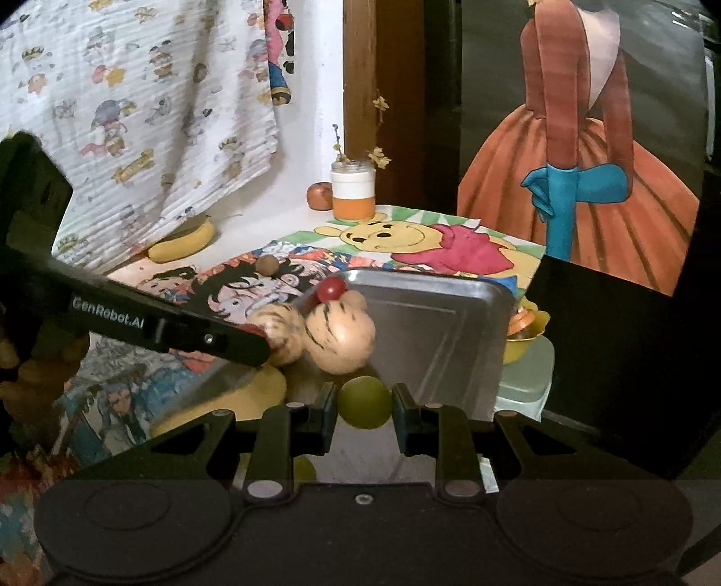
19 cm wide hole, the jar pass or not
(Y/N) Y
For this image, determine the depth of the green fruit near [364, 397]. 13.6 cm
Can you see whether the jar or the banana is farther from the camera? the jar
